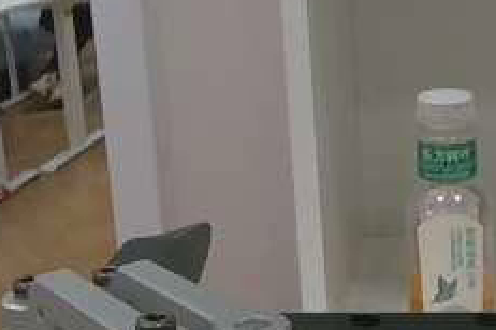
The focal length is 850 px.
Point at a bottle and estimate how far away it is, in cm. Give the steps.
Location: (451, 215)
Endpoints: (413, 201), (484, 198)
Apparent span = √((484 − 413)² + (201 − 198)²) = 71 px
Actual span ≈ 4.8 cm
Depth = focal length × actual span ÷ apparent span = 850 × 4.8 ÷ 71 = 57.5 cm
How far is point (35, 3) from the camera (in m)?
3.343
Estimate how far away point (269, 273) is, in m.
0.891
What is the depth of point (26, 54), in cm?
459.7
